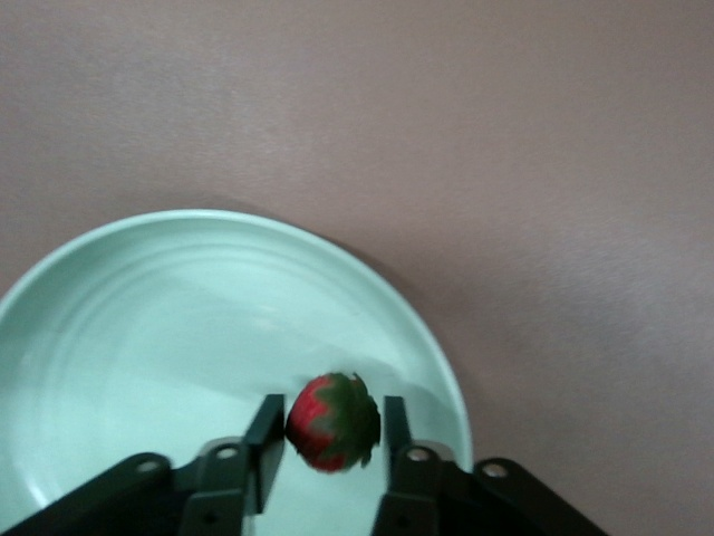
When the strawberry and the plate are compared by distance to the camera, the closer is the strawberry.
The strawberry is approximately 31 millimeters in width.
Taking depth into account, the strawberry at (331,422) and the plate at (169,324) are 85 millimeters apart.
